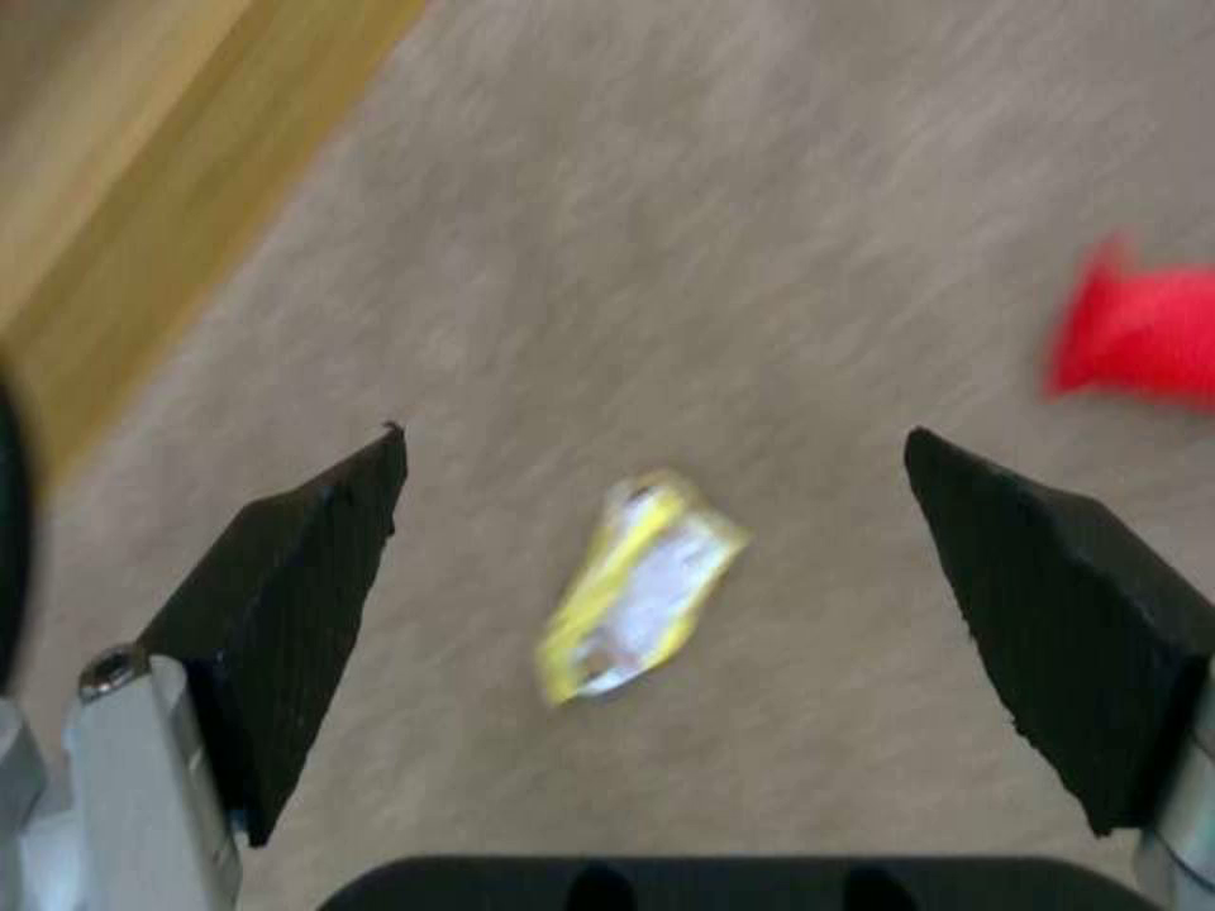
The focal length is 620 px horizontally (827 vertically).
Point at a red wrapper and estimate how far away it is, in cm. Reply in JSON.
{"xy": [1139, 332], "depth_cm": 26.3}
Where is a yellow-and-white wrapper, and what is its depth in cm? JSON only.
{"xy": [641, 586], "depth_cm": 31.4}
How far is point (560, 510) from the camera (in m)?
0.34
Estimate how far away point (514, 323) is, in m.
0.39
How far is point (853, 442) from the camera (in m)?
0.30
